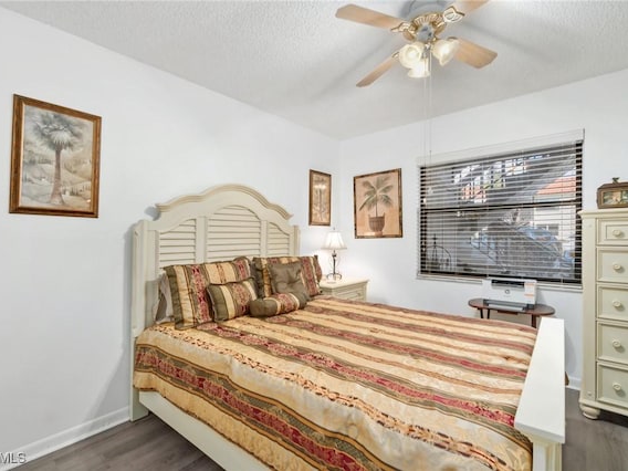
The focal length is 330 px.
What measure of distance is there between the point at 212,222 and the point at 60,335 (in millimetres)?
1264

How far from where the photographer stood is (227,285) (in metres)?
2.31

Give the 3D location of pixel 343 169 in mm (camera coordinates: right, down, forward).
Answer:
(380, -867, 4301)

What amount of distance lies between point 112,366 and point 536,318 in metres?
3.39

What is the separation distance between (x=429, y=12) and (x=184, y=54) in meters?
1.62

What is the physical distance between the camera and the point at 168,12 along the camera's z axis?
185 centimetres

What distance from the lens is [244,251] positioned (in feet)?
9.74

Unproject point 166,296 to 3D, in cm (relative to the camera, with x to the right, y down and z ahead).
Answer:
(-108, 45, 234)

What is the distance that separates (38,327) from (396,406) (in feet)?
6.75

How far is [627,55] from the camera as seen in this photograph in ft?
7.79

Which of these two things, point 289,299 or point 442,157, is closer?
point 289,299

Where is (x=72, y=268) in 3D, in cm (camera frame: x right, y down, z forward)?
(-153, 21, 200)

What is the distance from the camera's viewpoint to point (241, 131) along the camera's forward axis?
3.09 metres

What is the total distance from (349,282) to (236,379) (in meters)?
2.16

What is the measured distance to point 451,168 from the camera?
3.47 metres

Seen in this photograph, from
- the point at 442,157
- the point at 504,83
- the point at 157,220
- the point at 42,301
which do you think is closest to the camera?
the point at 42,301

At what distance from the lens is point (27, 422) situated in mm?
1825

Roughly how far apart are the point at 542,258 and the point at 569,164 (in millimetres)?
831

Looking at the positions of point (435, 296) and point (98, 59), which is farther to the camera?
point (435, 296)

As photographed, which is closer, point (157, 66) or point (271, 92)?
point (157, 66)

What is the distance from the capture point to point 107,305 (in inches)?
85.3

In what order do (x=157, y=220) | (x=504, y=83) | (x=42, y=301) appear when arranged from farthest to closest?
(x=504, y=83) > (x=157, y=220) > (x=42, y=301)

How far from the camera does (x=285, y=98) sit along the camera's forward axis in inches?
118
